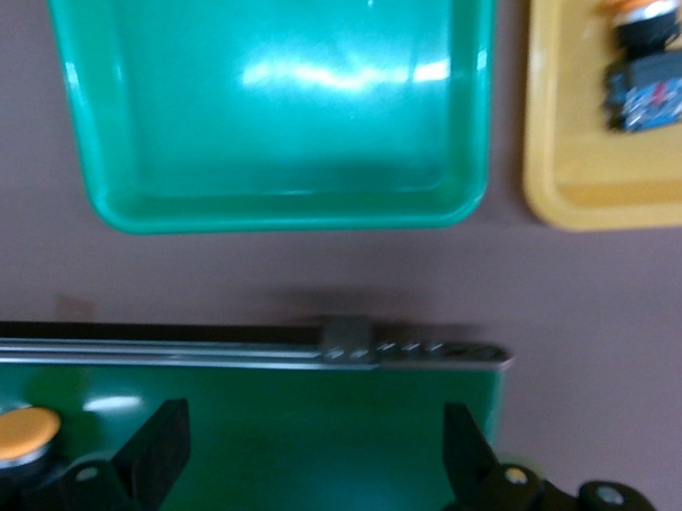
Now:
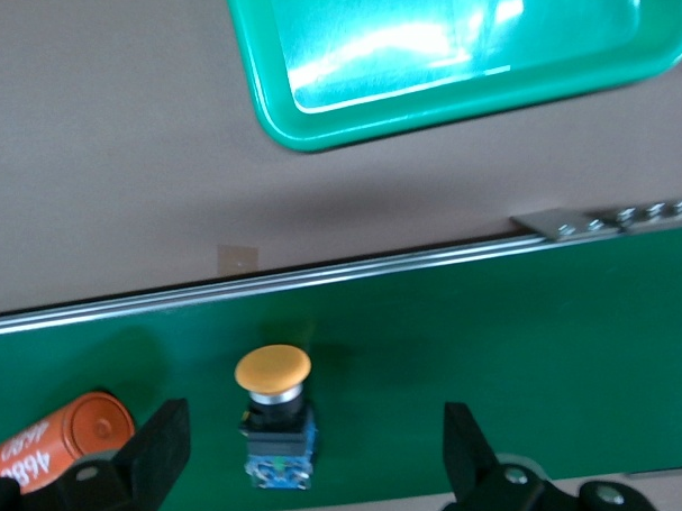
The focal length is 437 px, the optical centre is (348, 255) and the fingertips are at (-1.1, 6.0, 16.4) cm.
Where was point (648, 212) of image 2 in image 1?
[405, 351]
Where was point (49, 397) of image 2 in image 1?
out of view
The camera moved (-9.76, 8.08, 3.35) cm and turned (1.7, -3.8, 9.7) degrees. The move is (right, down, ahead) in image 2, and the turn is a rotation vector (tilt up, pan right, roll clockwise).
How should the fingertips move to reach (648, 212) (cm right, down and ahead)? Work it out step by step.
In image 1: (405, 351)
Lens distortion: small
Corrected for the turn = (405, 351) rotated by (-1.7, 3.8, -9.7) degrees = (452, 352)
Disparity in x = 452 − 648 = -196 px
Pixels from centre = 452 − 348 = 104 px
Depth = (focal length × move right − pixels from centre × move ahead) / disparity = (437 × (-9.76) − 104 × 3.35) / (-196) = (-4265.12 − 348.4) / (-196) = -4613.52 / (-196) = 23.5 cm
Right of the camera ≈ 16.3 cm
Down from the camera ≈ -2.3 cm
From the fingertips = (right, down, depth) − fingertips = (16.3, -2.3, 23.5) − (-1.1, 6.0, 16.4) = (17.4, -8.3, 7.1) cm
Between the fingers? no
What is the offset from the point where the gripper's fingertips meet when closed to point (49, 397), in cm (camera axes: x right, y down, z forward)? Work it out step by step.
In image 1: out of view, so can't triangulate
Estimated depth ≈ 26.0 cm
Right of the camera ≈ -18.1 cm
Down from the camera ≈ 8.5 cm
From the fingertips = (right, down, depth) − fingertips = (-18.1, 8.5, 26.0) − (-1.1, 6.0, 16.4) = (-17.0, 2.5, 9.6) cm
Between the fingers? no
